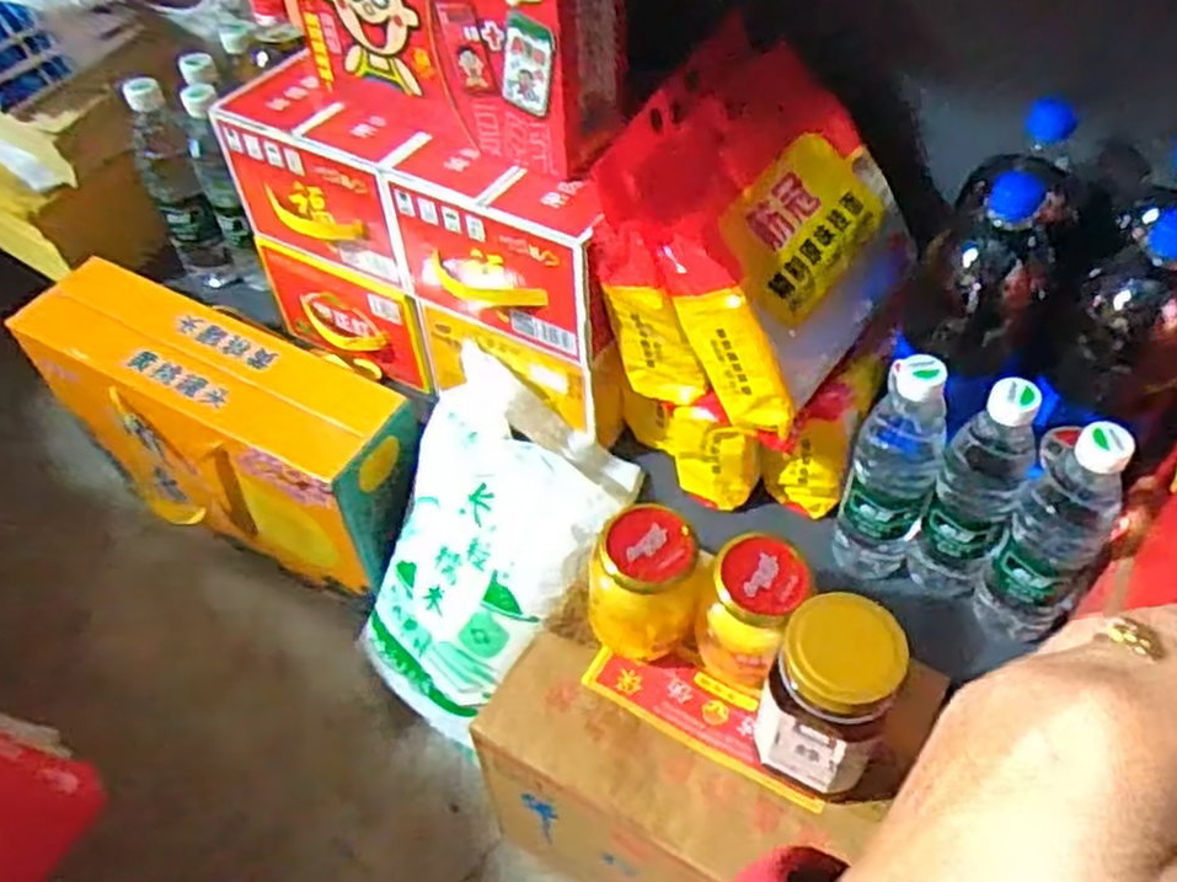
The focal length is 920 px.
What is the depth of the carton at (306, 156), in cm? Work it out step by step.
Edges: (214, 104), (404, 287)
Actual span ≈ 24.5 cm
Span in pixels = √((404 − 214)² + (287 − 104)²) = 264 px
Depth = focal length × actual span ÷ span in pixels = 920 × 24.5 ÷ 264 = 85.4 cm
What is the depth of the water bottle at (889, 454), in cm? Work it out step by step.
Edges: (925, 354), (859, 579)
Actual span ≈ 18.7 cm
Span in pixels = √((925 − 859)² + (579 − 354)²) = 234 px
Depth = focal length × actual span ÷ span in pixels = 920 × 18.7 ÷ 234 = 73.5 cm
